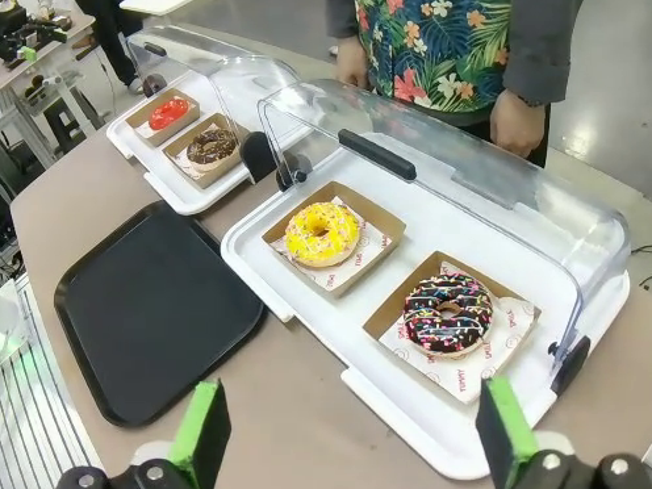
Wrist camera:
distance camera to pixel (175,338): 0.582 m
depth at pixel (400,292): 0.493 m
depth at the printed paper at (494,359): 0.423 m
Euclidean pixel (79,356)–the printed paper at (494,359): 0.541 m
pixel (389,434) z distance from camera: 0.442 m
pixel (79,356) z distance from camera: 0.605 m
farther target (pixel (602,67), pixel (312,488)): pixel (602,67)
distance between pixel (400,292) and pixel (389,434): 0.146 m
